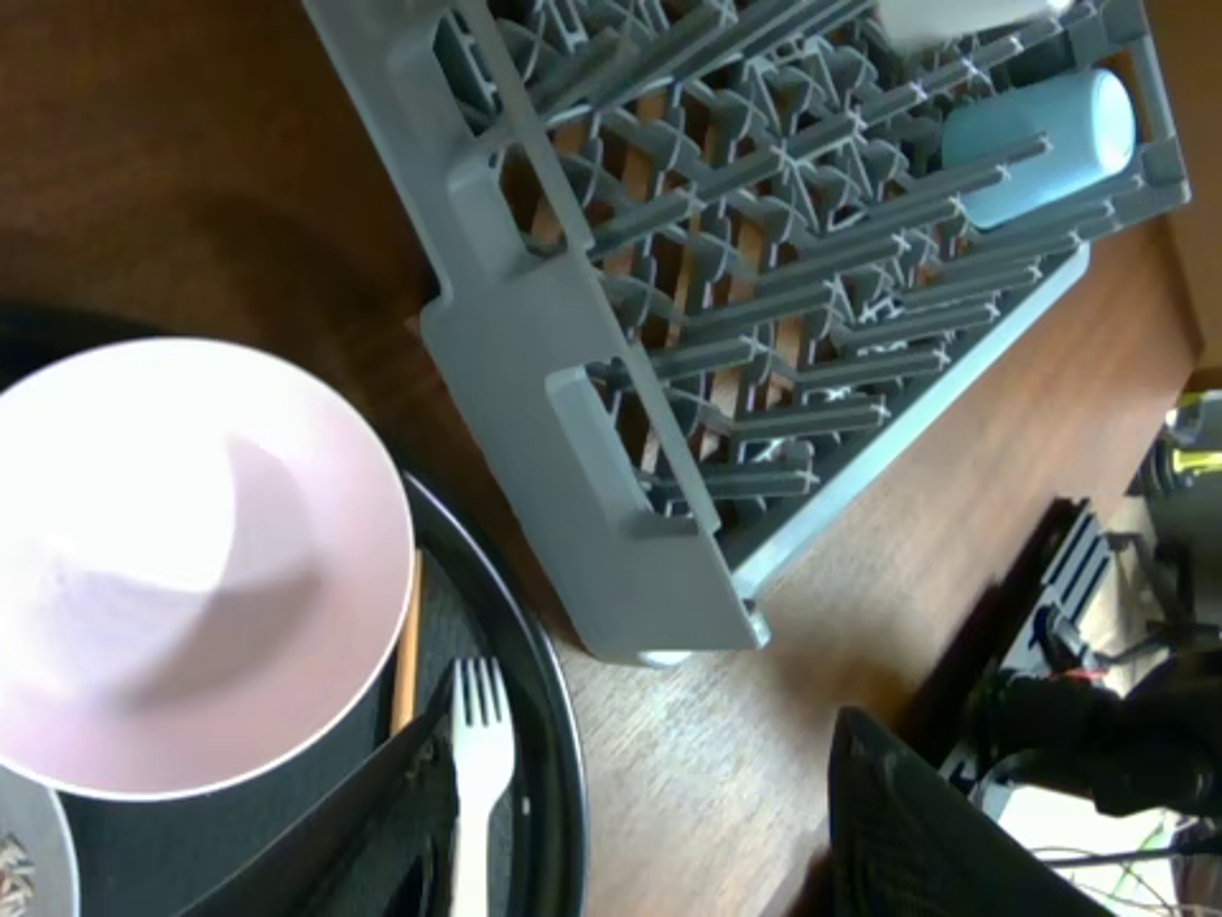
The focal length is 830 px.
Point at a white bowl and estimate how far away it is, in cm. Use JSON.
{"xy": [156, 543], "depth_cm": 25.1}
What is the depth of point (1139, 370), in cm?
71.8
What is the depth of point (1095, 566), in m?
0.597
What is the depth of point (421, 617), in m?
0.300
